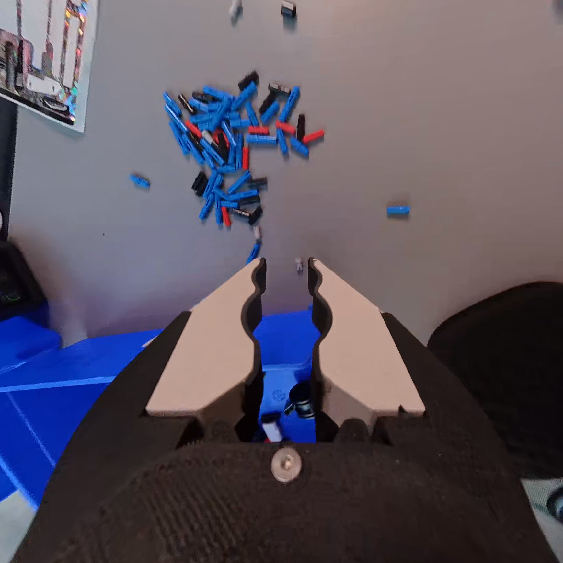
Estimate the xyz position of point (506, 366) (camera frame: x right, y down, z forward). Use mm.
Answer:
(178, 67, 201)

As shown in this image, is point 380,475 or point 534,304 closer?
point 380,475

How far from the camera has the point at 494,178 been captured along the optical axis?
181mm

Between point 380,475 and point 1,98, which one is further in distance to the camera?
point 1,98

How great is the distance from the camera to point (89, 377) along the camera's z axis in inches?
6.90

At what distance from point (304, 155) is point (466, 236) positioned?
0.138 metres

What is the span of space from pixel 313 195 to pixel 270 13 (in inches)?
4.72

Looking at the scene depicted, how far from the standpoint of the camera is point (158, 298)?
267 mm

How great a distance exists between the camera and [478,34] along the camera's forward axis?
0.528 ft

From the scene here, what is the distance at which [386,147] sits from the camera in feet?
0.619

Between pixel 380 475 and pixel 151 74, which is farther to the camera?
pixel 151 74

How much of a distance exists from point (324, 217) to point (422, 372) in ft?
0.525

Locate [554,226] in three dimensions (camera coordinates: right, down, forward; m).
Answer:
(0.196, -0.039, 0.182)

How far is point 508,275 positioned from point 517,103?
0.382ft

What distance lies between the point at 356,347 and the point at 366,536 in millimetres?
45

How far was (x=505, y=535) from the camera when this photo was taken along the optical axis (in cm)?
4.2

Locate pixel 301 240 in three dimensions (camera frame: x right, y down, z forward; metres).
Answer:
(0.017, -0.035, 0.221)

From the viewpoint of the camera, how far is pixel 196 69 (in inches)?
7.78

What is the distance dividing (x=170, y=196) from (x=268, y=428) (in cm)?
24.9

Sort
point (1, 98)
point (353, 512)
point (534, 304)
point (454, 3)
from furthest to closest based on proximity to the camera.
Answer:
1. point (1, 98)
2. point (534, 304)
3. point (454, 3)
4. point (353, 512)

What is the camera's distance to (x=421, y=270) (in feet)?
0.687

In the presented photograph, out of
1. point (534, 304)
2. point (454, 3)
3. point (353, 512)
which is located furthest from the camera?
point (534, 304)

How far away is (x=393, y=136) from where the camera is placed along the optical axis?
18.6cm
